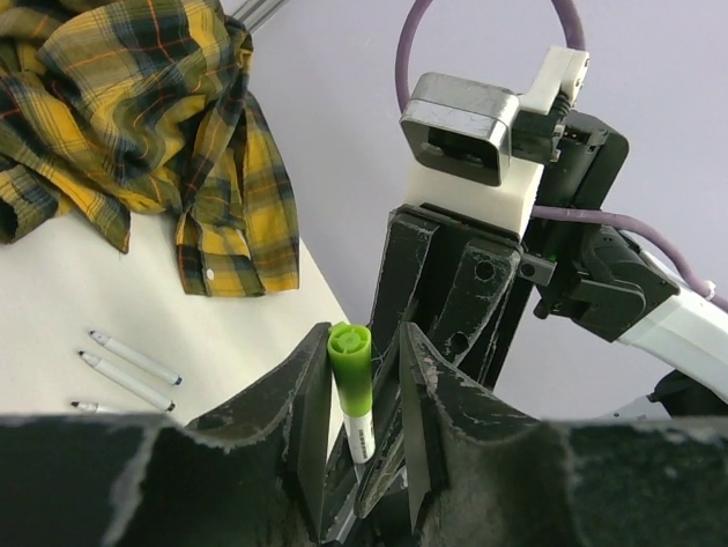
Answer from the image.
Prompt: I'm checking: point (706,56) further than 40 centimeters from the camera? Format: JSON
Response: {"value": true}

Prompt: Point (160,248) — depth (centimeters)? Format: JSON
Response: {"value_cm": 46.8}

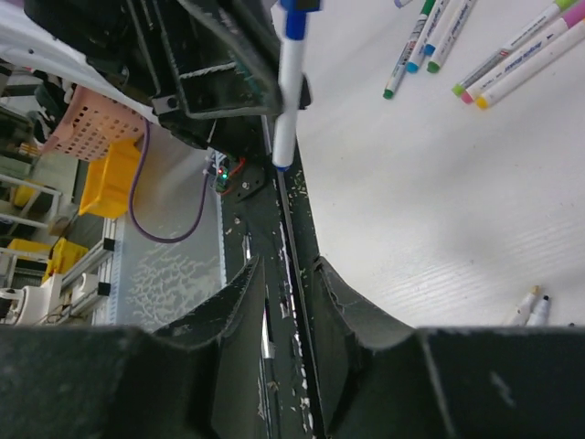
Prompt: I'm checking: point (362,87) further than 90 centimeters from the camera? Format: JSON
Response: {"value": false}

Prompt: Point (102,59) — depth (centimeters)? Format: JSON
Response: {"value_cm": 28.9}

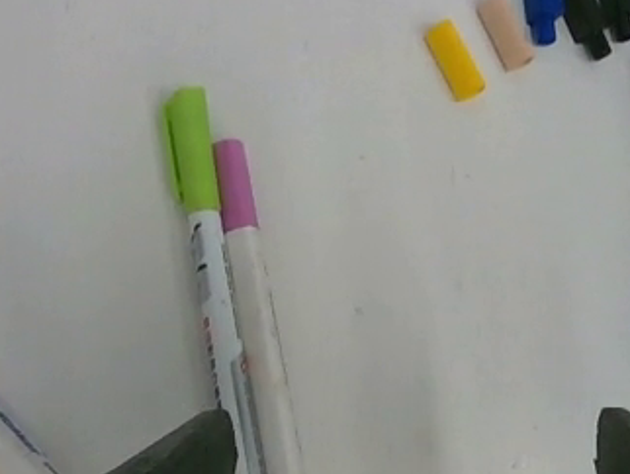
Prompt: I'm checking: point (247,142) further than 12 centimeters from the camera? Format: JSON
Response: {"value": true}

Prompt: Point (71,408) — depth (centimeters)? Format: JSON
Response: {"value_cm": 22.5}

